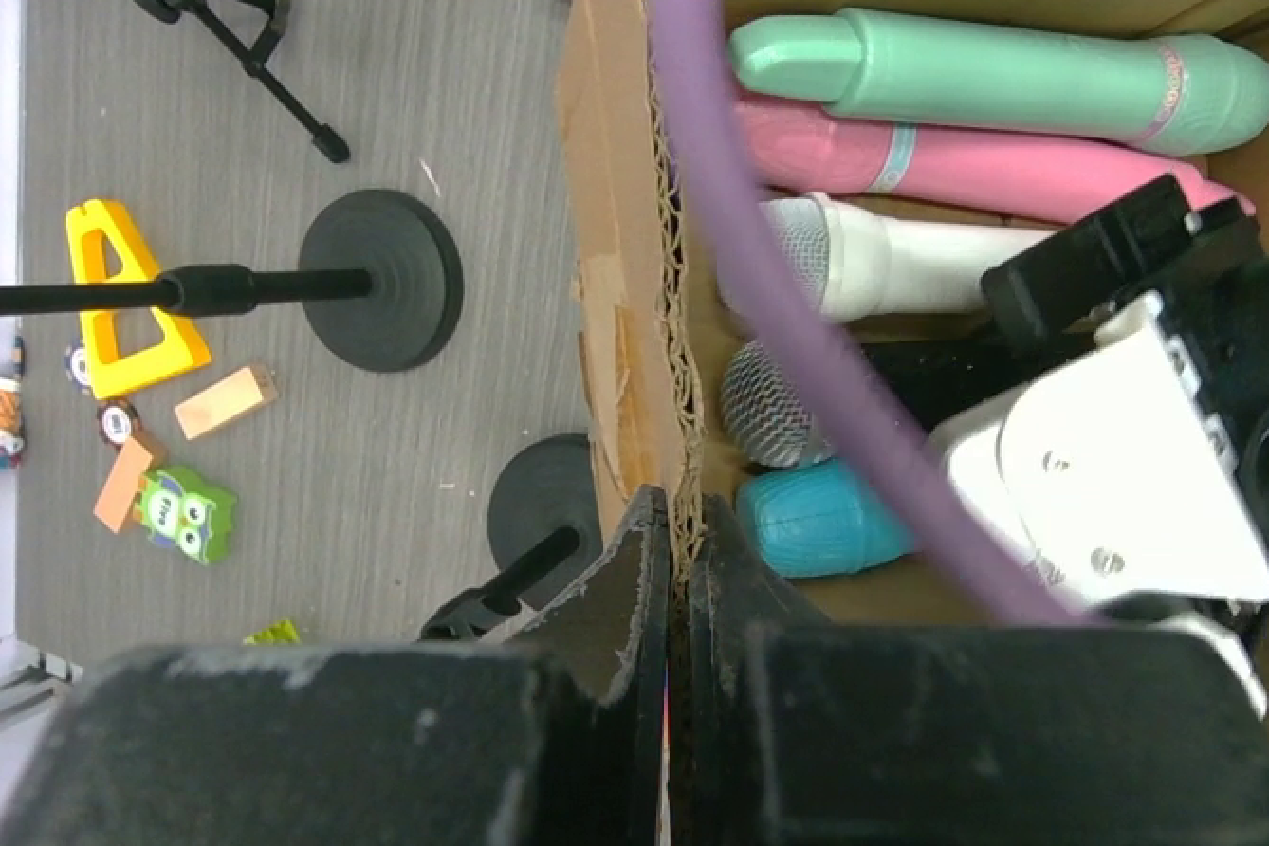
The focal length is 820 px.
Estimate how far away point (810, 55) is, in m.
0.252
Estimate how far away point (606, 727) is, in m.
0.047
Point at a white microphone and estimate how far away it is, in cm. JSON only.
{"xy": [882, 264], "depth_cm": 27.7}
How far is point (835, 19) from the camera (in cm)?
26.0
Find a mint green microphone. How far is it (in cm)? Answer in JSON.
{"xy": [1173, 93], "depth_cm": 29.2}
